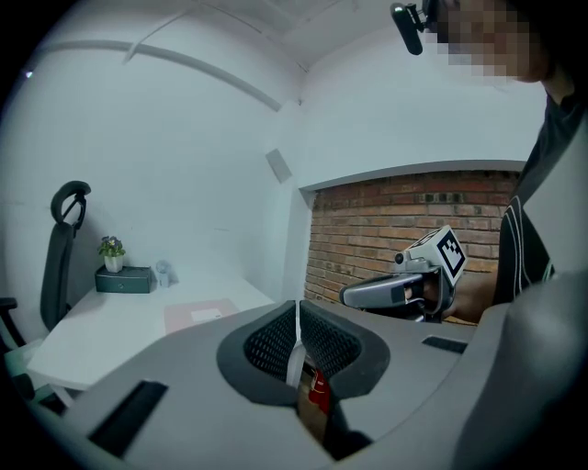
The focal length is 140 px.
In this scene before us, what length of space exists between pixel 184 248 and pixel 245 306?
434 millimetres

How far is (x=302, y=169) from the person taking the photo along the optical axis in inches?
35.59

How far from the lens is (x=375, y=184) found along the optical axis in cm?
68.0

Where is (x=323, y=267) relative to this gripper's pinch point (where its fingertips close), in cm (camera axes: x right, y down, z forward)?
(17.8, 16.6, 75.4)

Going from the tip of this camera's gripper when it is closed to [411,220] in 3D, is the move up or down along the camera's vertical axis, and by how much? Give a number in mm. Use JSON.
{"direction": "up", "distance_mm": 113}

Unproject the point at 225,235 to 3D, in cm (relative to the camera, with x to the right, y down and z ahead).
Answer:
(-39.9, 1.2, 74.9)

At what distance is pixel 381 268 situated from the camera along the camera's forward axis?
615mm

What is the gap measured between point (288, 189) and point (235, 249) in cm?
51.8

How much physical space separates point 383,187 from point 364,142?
0.26 m

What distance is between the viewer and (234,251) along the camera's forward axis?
2.594 feet

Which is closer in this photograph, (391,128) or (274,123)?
(391,128)

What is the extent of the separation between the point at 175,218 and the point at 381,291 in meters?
0.82

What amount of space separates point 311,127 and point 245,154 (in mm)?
532

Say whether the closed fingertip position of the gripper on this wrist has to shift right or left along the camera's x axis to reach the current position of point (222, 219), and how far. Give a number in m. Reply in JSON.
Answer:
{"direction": "left", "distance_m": 0.417}

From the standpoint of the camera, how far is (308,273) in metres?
0.95

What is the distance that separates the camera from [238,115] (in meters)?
0.72

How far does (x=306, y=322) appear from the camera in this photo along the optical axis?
0.10 metres

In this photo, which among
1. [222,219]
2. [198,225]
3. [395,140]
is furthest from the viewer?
[222,219]

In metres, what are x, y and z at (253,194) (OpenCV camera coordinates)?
(-0.270, -0.255, 0.858)

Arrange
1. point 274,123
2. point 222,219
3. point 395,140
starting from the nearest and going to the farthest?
point 395,140
point 222,219
point 274,123

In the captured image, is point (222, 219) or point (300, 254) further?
point (300, 254)

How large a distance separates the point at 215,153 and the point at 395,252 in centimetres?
109.3

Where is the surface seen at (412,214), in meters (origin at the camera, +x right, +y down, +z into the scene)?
(0.555, -0.090, 0.534)

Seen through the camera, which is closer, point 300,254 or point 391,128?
point 391,128

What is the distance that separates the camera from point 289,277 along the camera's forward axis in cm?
88.7

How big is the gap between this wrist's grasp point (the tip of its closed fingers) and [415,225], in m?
0.69

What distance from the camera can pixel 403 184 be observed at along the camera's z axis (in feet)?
1.87
